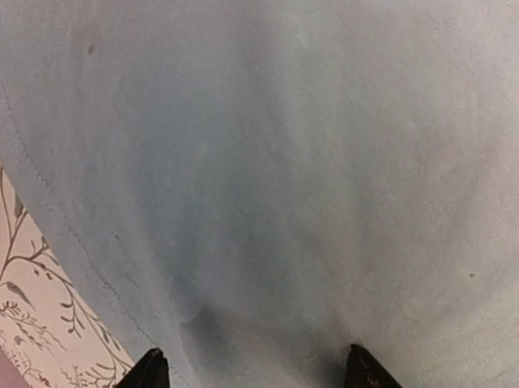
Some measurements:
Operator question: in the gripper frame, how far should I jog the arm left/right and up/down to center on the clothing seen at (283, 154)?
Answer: 0.006 meters to the right, then 0.060 meters up
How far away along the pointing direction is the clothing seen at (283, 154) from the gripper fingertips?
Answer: Around 0.011 meters
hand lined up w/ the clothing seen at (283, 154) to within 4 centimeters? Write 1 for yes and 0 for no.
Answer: 0
